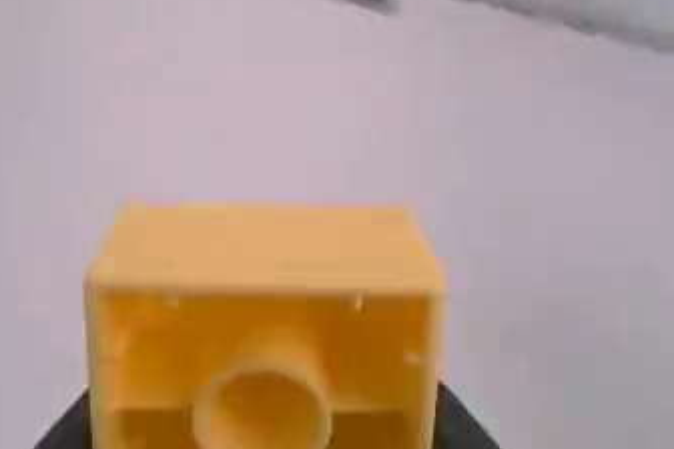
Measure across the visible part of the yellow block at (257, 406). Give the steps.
Real size ≈ 3.3 cm
Edges: (89, 406), (434, 406)
Size in the image = 434 − 89 = 345 px
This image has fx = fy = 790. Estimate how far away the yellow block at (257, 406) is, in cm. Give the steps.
Depth = focal length × real size ÷ size in the image = 790 × 3.3 ÷ 345 = 7.6 cm
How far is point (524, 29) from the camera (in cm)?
61.9
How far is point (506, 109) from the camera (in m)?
0.553
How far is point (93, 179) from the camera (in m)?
0.375
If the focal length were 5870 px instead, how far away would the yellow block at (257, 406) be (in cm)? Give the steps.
Depth = focal length × real size ÷ size in the image = 5870 × 3.3 ÷ 345 = 56.1 cm
